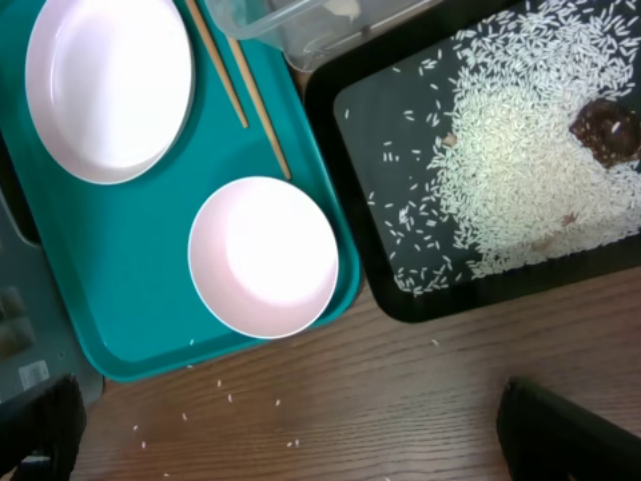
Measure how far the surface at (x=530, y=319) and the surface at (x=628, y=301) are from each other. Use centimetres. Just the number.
5.8
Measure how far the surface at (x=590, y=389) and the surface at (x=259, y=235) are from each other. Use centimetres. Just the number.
26.2
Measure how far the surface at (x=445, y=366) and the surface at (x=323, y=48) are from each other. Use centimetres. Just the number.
25.2
